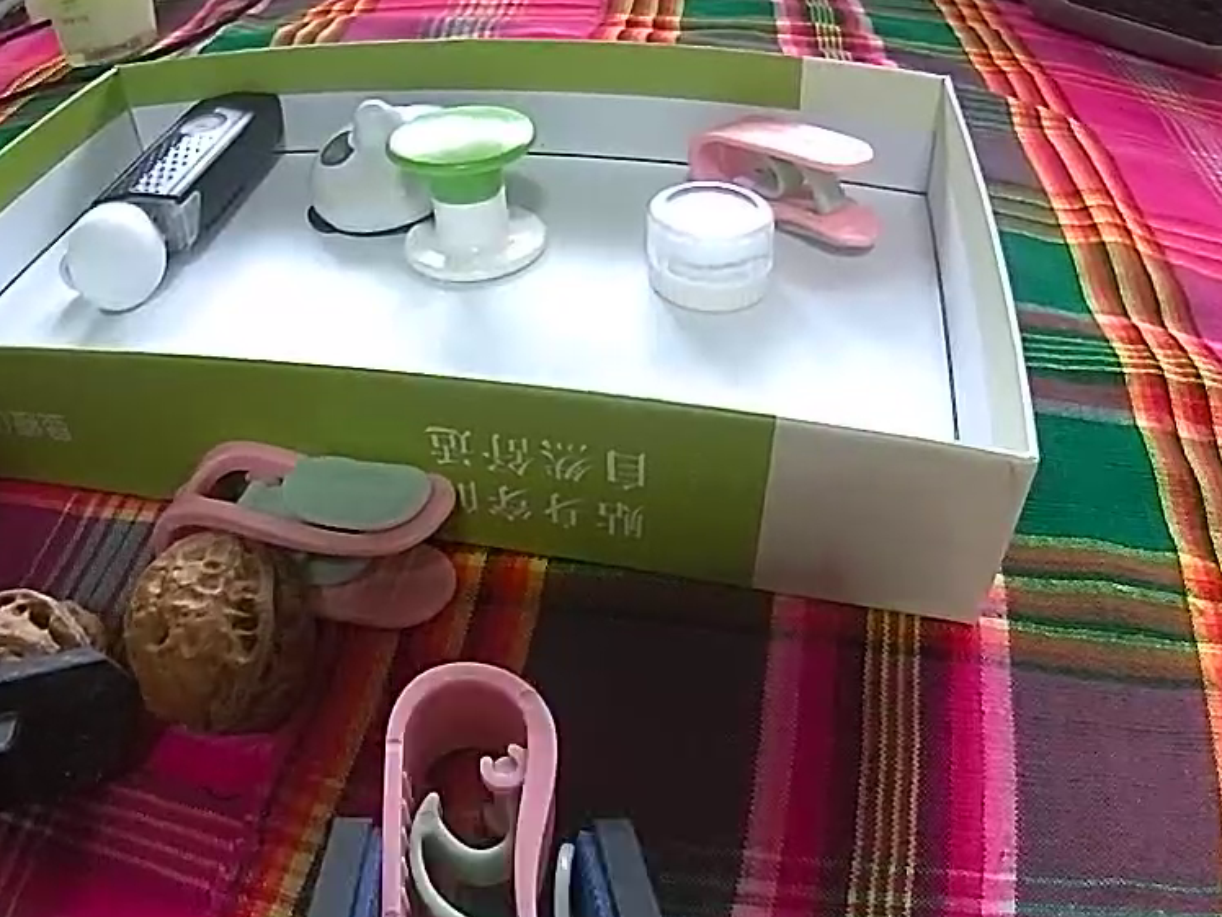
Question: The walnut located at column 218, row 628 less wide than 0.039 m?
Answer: Yep.

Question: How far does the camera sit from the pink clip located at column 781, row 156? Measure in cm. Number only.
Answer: 20.1

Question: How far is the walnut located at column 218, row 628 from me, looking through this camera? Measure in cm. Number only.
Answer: 13.3

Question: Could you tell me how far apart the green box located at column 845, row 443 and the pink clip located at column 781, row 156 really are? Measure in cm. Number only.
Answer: 11.1

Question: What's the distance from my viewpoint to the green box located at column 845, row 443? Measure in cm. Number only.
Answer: 12.6

